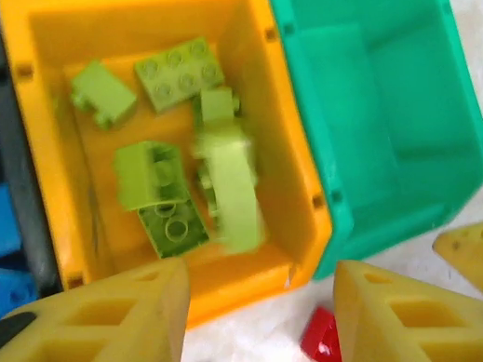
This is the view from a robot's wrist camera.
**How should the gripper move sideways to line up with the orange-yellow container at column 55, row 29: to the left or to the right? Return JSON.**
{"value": "left"}

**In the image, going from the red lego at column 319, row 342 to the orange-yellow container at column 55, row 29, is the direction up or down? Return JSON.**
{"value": "up"}

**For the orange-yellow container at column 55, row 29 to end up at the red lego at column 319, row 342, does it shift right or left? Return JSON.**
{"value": "right"}

